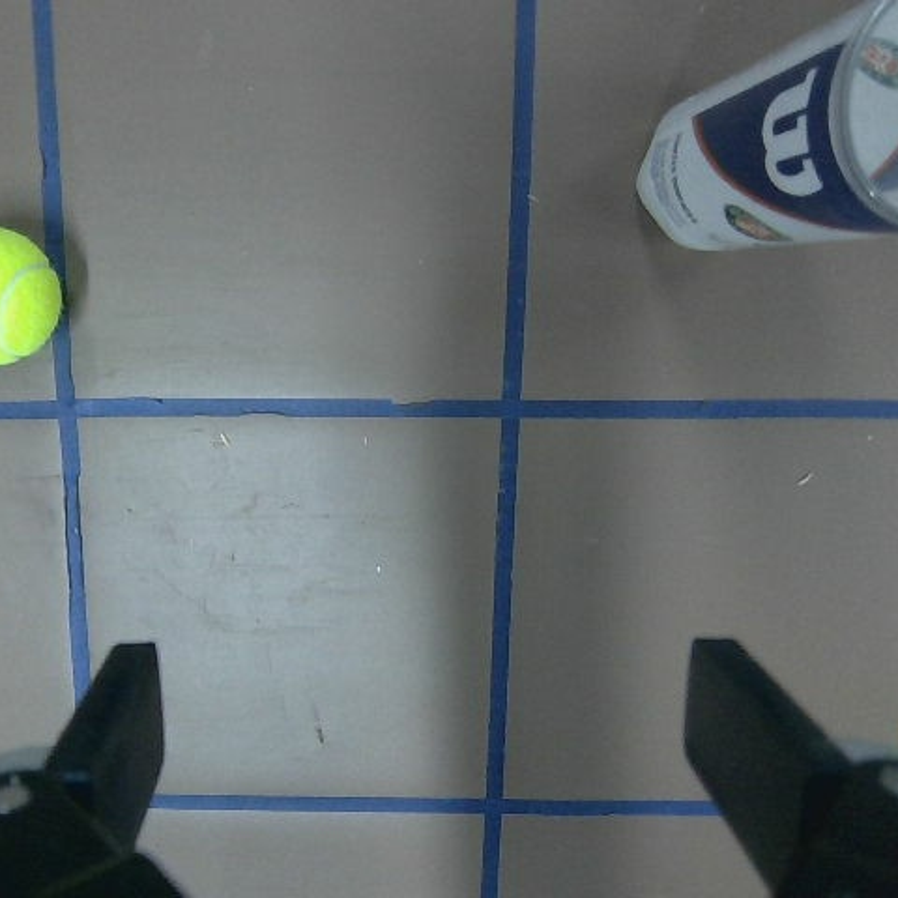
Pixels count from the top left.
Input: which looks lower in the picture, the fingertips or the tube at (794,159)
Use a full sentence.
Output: In the picture, the fingertips appear lower than the tube at (794,159).
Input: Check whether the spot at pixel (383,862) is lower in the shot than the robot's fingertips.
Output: Yes.
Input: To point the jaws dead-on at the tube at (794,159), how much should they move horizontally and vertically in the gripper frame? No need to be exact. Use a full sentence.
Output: To line the gripper up with the tube at (794,159) in its own frame, it should move 5 inches to the right and 4 inches up.
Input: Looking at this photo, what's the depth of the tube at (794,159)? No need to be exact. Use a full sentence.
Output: From the lens, the tube at (794,159) is about 11 inches away.
